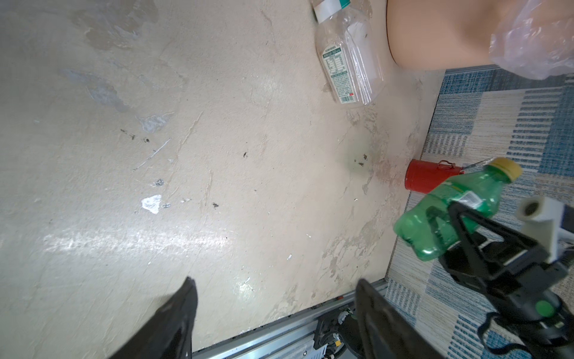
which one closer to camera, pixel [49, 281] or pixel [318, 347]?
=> Pixel [49, 281] is closest.
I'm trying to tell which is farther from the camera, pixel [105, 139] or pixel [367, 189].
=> Farther: pixel [367, 189]
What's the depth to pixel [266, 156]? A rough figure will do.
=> Pixel [266, 156] sits about 10 inches away.
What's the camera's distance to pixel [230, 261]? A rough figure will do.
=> I'd say 10 inches.
